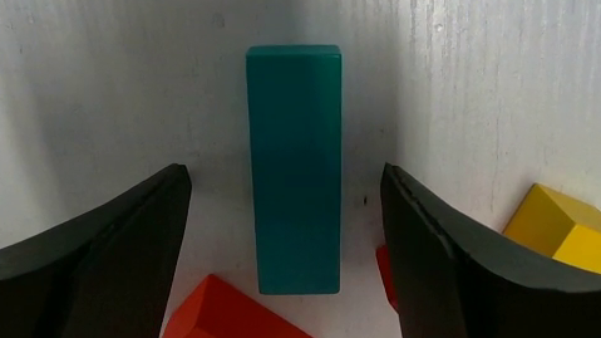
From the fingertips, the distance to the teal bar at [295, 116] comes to 2.5 centimetres.
